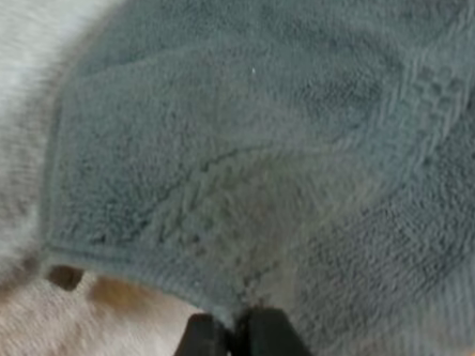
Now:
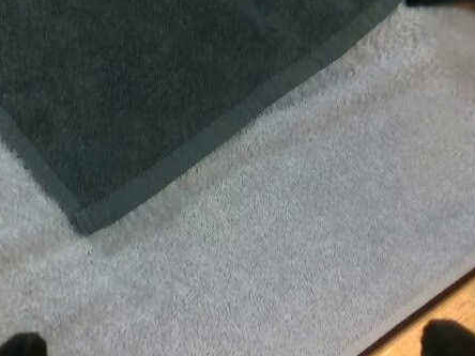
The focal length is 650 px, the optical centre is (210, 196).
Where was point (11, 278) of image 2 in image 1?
out of view
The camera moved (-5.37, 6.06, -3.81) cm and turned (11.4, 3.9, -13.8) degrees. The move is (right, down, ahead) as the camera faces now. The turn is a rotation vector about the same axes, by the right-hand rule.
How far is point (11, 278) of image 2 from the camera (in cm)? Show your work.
Match in image 1: out of view, so can't triangulate
Depth by eye ≈ 32.6 cm
